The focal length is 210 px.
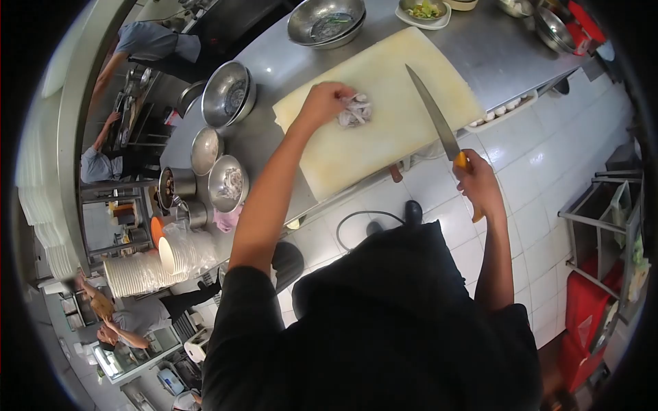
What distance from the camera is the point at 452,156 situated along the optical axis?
36.9 cm

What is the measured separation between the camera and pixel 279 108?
0.505 meters

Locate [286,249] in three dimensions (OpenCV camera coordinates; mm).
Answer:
(-354, 297, 1500)

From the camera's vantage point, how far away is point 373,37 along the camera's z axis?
449mm

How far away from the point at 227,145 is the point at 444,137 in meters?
0.655

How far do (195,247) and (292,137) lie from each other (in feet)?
1.756

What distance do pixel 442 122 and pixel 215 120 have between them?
667 mm

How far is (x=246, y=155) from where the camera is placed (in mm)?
644

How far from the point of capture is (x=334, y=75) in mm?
458

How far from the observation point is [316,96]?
343 mm

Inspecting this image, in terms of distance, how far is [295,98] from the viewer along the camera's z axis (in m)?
0.491

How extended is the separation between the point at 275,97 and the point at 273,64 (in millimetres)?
129

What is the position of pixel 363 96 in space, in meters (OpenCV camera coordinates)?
(0.064, -0.258, 0.428)

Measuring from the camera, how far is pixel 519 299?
0.863 metres

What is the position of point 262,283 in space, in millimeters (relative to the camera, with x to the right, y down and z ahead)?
(-101, 104, 269)

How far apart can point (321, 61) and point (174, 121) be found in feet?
6.606

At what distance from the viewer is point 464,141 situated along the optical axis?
1058 millimetres

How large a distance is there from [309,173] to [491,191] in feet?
1.242
